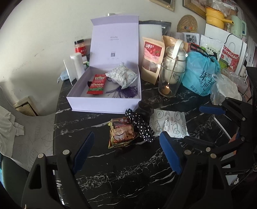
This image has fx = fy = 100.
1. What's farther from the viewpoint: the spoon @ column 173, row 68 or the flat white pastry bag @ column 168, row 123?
The spoon.
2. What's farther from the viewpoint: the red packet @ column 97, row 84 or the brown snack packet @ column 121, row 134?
The red packet.
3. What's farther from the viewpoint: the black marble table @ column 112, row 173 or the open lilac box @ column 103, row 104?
The open lilac box.
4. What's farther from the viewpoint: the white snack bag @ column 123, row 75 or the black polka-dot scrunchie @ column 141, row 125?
The white snack bag.
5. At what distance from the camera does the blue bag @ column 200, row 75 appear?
293 mm.
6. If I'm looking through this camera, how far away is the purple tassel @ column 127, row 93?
352 mm.
